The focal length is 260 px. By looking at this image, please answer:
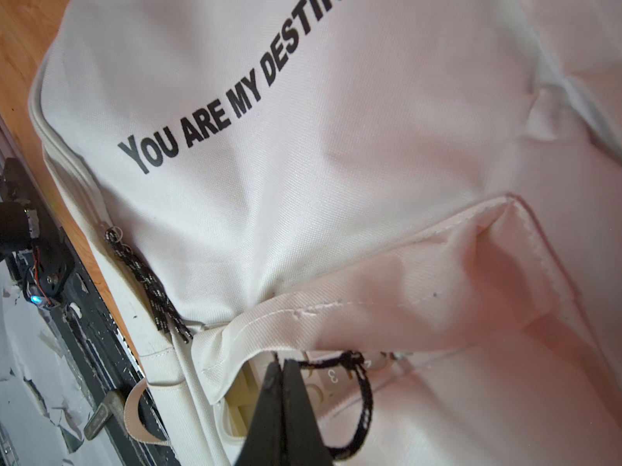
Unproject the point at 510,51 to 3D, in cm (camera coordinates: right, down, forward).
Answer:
(8.0, -6.9, 11.4)

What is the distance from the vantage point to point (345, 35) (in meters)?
0.123

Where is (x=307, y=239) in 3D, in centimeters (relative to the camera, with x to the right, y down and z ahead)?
(-0.3, 0.3, 14.4)

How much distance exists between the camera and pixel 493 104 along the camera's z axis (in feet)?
0.385

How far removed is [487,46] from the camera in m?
0.115

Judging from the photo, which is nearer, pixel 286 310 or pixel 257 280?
pixel 286 310

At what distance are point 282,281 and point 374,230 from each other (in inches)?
2.41

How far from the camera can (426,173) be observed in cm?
12.4

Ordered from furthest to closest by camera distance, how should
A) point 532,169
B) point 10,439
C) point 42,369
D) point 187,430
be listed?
point 10,439, point 42,369, point 187,430, point 532,169

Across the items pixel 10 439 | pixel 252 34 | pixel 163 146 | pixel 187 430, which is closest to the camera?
pixel 252 34

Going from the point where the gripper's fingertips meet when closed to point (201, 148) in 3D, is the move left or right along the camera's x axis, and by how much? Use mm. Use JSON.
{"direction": "left", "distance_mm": 59}

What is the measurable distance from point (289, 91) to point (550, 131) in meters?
0.113

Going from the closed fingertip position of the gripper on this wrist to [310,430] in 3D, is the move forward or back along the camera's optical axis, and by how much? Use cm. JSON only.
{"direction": "back", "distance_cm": 3.0}

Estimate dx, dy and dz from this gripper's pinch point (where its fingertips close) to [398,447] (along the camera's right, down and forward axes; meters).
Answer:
(0.044, 0.029, 0.011)

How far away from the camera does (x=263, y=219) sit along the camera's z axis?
0.517ft

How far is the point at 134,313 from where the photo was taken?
200 mm

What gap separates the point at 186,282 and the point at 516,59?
214 mm

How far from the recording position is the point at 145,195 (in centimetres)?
18.2

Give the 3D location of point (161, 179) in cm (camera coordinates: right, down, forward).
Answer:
(-10.5, -3.5, 17.2)

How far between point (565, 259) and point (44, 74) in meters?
0.333

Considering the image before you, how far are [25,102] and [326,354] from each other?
0.487m

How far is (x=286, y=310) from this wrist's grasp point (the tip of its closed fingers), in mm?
30

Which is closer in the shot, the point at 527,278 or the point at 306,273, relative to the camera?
the point at 527,278

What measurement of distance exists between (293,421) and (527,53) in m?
0.150

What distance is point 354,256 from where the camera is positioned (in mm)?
143

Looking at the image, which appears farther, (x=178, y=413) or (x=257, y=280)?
(x=178, y=413)

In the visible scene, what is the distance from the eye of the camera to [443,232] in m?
0.124
